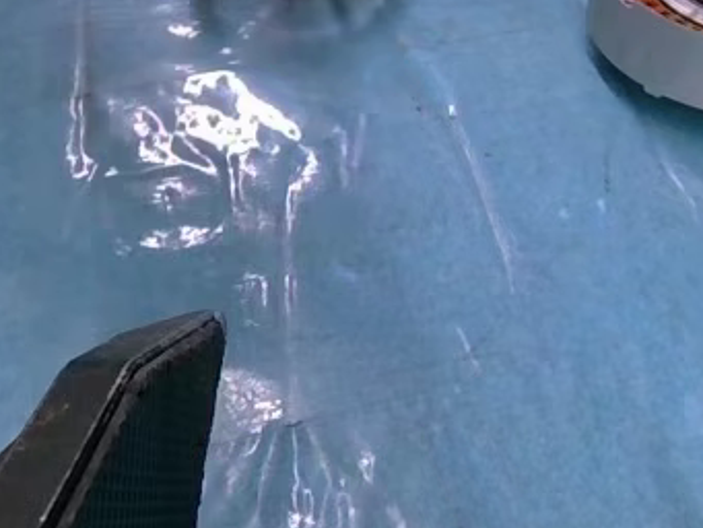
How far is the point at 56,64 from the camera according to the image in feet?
0.88

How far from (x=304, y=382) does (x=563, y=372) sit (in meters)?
0.06

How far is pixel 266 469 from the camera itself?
0.573 ft

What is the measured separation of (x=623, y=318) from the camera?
0.648 feet

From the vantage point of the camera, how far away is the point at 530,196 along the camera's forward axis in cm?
22.5

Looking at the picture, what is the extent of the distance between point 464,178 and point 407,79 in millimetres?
48

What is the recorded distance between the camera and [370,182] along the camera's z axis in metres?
0.23

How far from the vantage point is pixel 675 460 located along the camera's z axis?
0.568 ft

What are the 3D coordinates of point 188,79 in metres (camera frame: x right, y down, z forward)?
(-0.051, -0.058, 0.262)

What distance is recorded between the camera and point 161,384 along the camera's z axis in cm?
8.3

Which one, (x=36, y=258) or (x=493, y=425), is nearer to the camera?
(x=493, y=425)

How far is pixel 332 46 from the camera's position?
272 mm

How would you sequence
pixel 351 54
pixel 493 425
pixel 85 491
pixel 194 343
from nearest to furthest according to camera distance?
pixel 85 491
pixel 194 343
pixel 493 425
pixel 351 54

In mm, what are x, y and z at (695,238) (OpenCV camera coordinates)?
(93, -7, 214)

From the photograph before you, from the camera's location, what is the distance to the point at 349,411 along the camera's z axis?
0.601 ft

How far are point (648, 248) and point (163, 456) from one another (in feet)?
0.54

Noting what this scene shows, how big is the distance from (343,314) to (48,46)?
0.484 feet

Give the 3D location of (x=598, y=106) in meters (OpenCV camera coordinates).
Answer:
(0.077, -0.049, 0.251)

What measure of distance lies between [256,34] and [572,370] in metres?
0.16

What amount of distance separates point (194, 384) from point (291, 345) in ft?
0.34

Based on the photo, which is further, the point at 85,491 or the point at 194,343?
the point at 194,343

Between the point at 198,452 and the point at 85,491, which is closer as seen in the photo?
the point at 85,491

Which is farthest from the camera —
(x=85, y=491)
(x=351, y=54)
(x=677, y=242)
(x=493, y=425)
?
(x=351, y=54)
